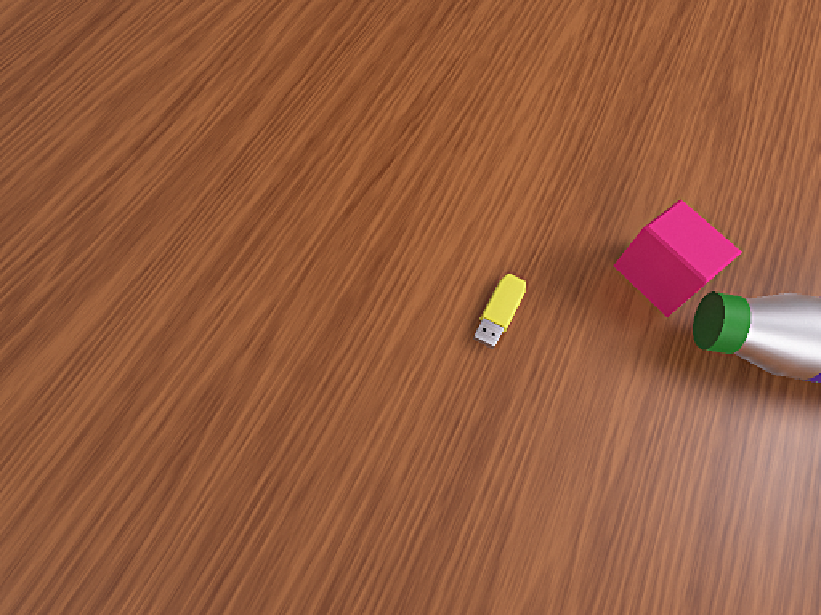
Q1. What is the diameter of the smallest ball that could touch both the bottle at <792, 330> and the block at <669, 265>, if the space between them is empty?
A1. Roughly 4 mm

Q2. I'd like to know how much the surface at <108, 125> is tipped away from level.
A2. Roughly 0°

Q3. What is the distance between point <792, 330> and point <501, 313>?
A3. Roughly 138 mm

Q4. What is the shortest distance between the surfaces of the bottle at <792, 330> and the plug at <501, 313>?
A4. Roughly 91 mm

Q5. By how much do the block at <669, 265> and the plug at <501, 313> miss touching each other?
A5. Roughly 55 mm

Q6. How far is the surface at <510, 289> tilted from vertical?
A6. Roughly 88°

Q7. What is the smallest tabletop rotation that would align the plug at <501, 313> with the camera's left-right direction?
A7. Roughly 62°

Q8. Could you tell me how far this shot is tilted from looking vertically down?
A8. Roughly 27°

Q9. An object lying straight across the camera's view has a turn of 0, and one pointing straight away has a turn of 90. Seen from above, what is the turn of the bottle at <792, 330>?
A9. Roughly 9°

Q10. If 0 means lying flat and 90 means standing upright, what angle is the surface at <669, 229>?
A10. Roughly 0°

